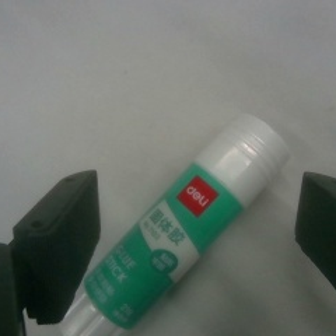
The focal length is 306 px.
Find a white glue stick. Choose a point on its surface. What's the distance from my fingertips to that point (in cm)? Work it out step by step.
Where the fingertips would meet: at (194, 186), depth: about 11.2 cm
White glue stick: at (182, 224), depth: about 9.8 cm
Forward = object depth - fingertip depth = 9.8 - 11.2 = -1.4 cm
Right of the fingertips: about -0.5 cm
Down from the fingertips: about 1.2 cm
Straight-line distance = sqrt(forward^2 + right^2 + down^2) = sqrt((-1.4)^2 + (-0.5)^2 + 1.2^2) = 1.9 cm
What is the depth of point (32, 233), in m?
0.062
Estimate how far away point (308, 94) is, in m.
0.128
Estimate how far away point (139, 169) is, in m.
0.131
